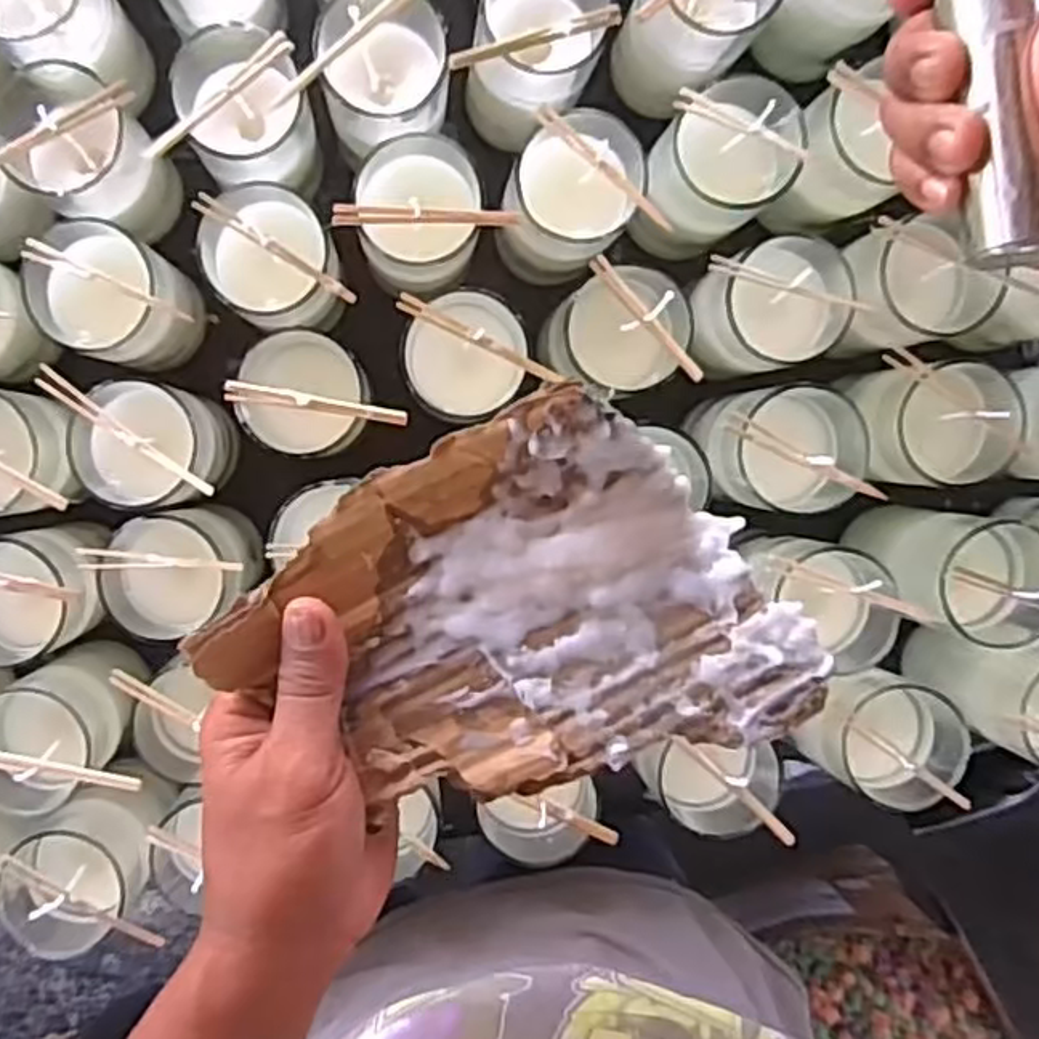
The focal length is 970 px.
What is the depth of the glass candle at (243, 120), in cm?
53.3
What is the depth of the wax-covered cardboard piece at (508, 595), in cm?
32.7
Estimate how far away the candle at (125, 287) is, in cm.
54.3
